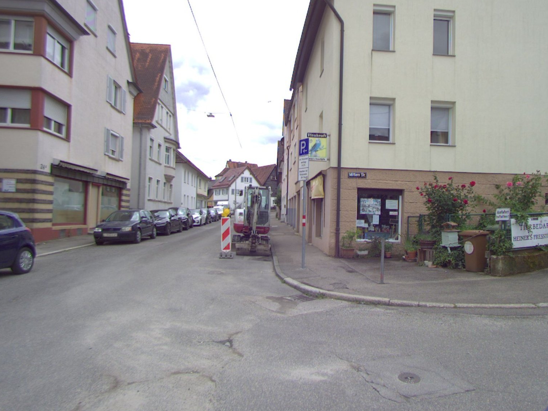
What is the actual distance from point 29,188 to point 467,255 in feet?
51.6

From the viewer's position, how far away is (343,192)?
11.6 meters

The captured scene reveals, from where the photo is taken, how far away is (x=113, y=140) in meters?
22.3

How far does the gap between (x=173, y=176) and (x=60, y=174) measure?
79.0ft

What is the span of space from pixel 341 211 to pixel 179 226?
46.0 feet

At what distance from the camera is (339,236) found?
11441mm

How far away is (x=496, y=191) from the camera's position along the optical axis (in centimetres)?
1181

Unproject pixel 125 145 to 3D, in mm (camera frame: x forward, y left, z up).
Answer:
(23940, 9621, 3788)

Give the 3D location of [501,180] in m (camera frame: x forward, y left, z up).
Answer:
(11.75, -7.73, 0.82)

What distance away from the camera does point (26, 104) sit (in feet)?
49.1

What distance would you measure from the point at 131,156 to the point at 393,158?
18962 mm

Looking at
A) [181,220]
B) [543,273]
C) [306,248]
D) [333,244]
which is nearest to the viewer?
[543,273]

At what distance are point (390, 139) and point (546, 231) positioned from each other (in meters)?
5.53

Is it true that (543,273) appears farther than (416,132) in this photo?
No

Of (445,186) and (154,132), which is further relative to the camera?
(154,132)

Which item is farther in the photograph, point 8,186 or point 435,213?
point 8,186

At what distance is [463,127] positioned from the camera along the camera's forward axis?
12.2 metres

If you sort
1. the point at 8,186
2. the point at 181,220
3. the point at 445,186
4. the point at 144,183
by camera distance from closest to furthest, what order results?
the point at 445,186 < the point at 8,186 < the point at 181,220 < the point at 144,183

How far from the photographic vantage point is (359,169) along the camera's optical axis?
38.2 ft

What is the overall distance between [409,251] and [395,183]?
257 cm

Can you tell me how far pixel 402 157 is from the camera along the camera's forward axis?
11681 mm

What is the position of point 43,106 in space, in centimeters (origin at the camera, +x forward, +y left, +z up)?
(1521, 944, 390)

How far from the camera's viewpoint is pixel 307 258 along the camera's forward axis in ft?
35.8
